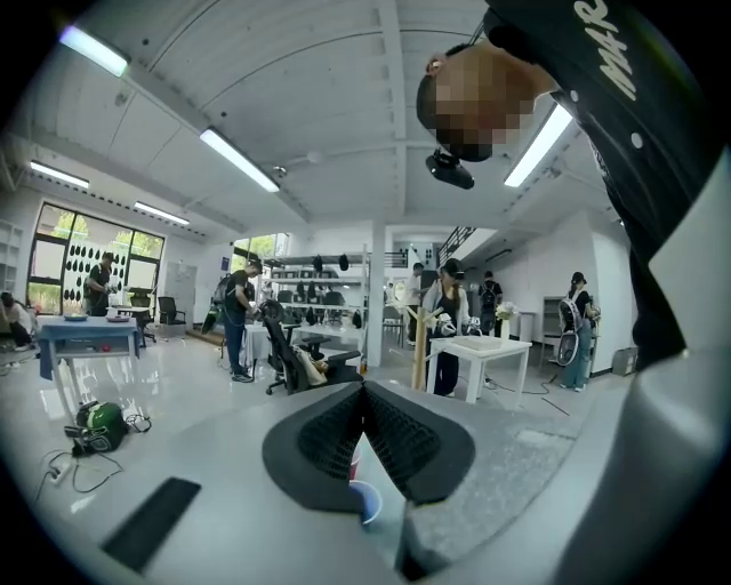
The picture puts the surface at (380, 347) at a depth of 3.01 m.
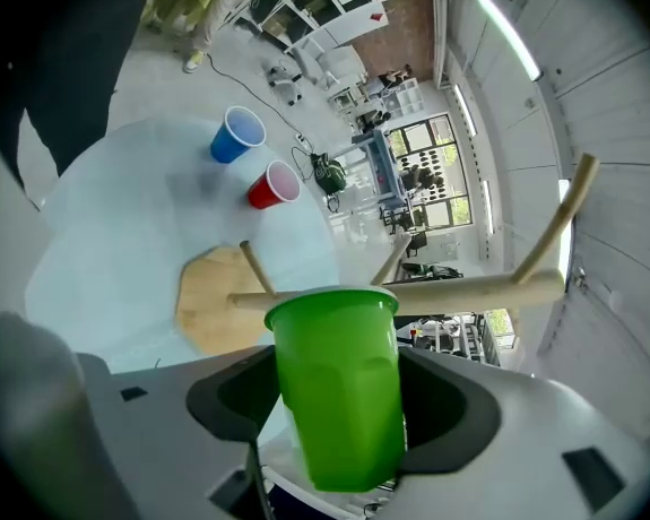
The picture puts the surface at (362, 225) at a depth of 2.98 m.
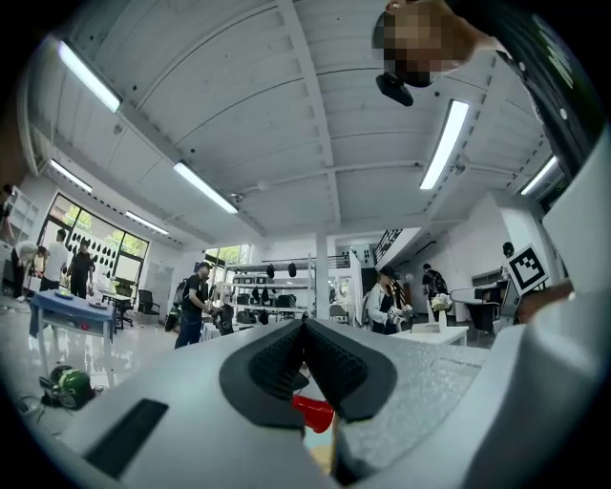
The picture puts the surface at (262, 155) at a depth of 1.69 m.
